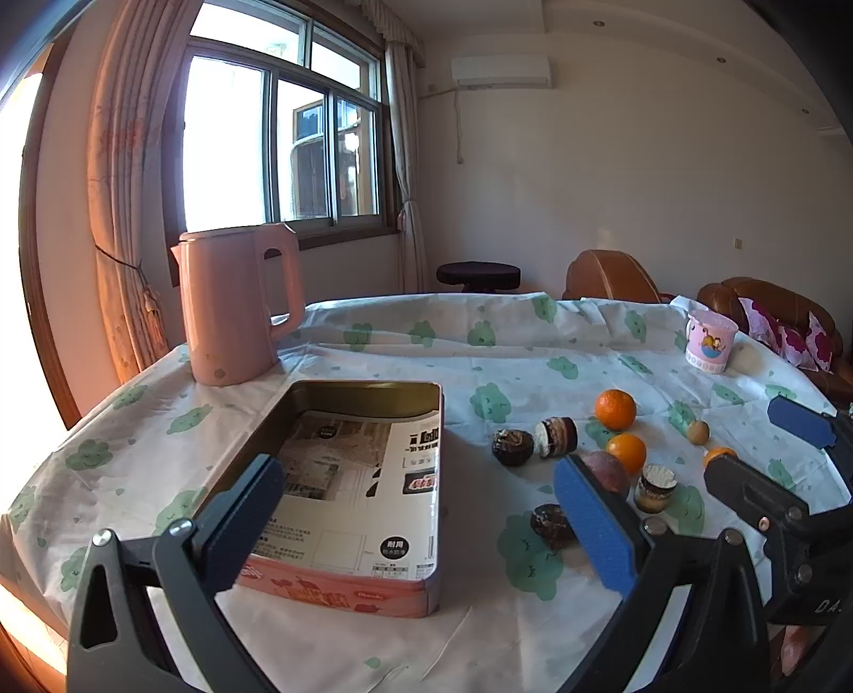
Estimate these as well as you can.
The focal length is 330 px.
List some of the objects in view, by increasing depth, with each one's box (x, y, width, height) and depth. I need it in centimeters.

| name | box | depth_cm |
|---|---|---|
| orange fruit | [606, 433, 41, 43] | 22.1 |
| orange fruit | [594, 389, 43, 42] | 27.6 |
| pink electric kettle | [171, 223, 134, 162] | 38.9 |
| brown leather armchair | [562, 249, 110, 54] | 125.5 |
| black round stool | [436, 261, 85, 33] | 205.7 |

